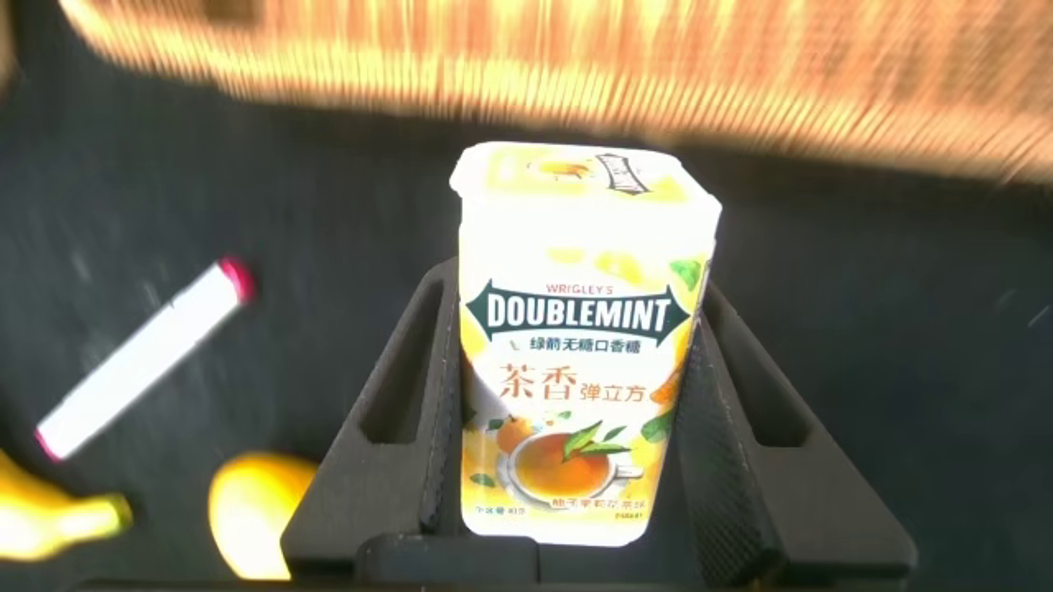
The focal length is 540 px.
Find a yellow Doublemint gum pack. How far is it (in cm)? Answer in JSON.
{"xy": [589, 219], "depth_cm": 7.9}
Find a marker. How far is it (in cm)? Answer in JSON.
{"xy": [218, 295], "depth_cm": 25.3}
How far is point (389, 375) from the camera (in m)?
0.09
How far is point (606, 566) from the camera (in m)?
0.27
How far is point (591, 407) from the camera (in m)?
0.10
